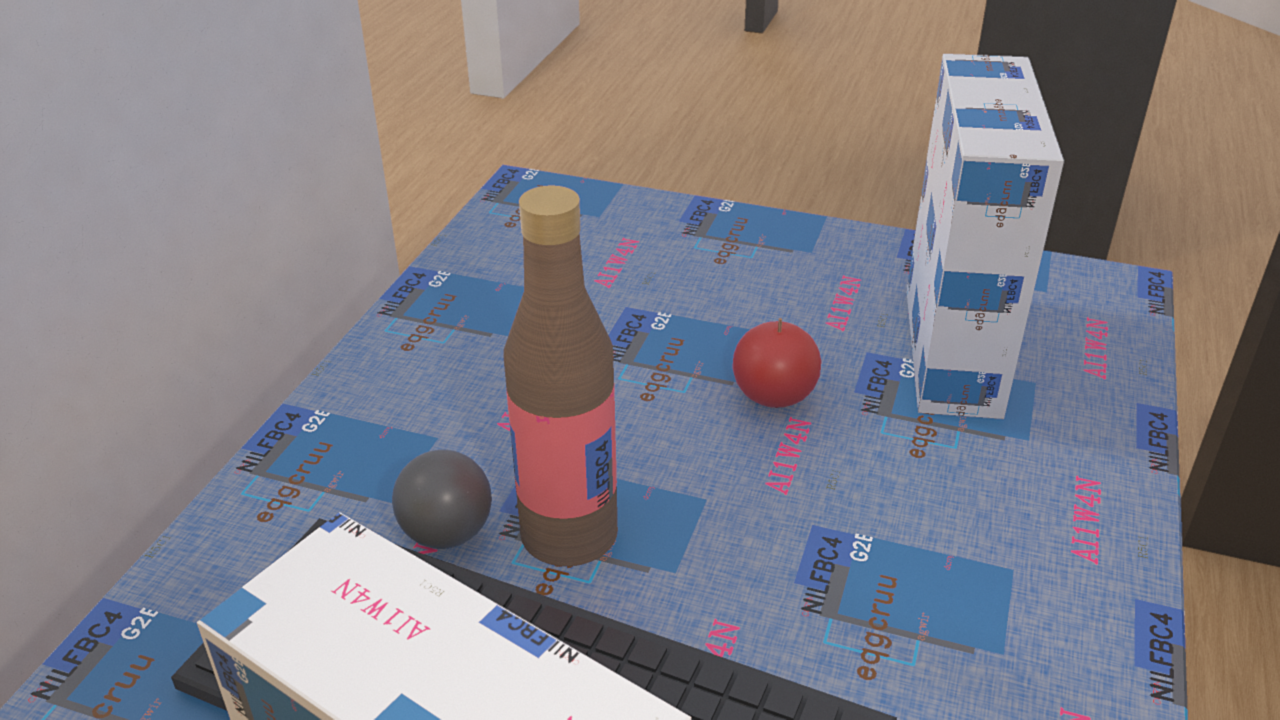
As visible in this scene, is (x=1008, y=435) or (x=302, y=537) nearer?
(x=302, y=537)

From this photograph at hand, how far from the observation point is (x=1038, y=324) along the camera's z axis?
2.947 feet

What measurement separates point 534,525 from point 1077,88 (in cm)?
207.3

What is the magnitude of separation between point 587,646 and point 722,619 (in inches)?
3.27

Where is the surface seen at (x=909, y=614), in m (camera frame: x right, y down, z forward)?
(0.153, 0.145, 0.671)

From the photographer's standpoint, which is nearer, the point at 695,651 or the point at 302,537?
the point at 695,651

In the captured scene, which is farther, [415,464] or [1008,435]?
[1008,435]

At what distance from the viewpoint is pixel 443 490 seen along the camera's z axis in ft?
2.228

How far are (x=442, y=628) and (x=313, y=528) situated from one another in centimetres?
33.6

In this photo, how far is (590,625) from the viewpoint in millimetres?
645

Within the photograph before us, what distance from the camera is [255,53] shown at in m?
0.947

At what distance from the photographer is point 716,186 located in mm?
2982

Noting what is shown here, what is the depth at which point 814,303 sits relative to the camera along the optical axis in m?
0.923

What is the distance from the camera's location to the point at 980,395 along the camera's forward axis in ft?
2.620

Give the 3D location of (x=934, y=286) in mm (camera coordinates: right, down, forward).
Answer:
(194, -48, 778)

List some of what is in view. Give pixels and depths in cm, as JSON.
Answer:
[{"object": "ball", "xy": [441, 499], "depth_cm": 67.8}, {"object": "bottle", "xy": [560, 392], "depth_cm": 62.3}]

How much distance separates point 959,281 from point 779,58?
9.914ft

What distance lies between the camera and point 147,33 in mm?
827
